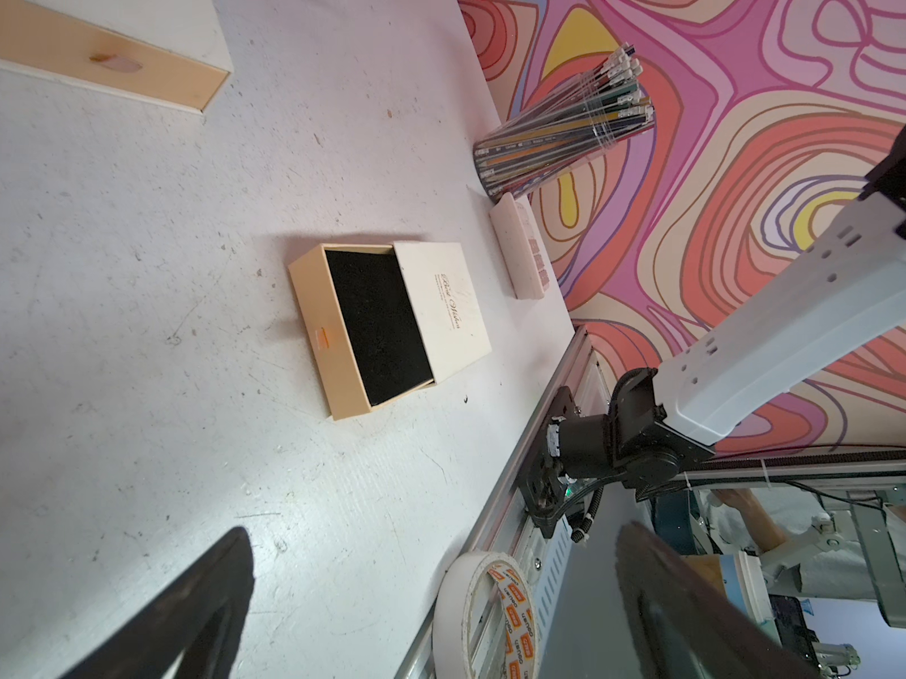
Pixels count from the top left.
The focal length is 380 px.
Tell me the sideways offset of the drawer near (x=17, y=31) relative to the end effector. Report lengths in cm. left by 14.4cm
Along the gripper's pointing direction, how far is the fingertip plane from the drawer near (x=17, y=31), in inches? 3.9in
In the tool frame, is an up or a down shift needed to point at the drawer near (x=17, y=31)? up
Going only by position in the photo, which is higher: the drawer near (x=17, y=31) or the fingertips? the drawer near (x=17, y=31)
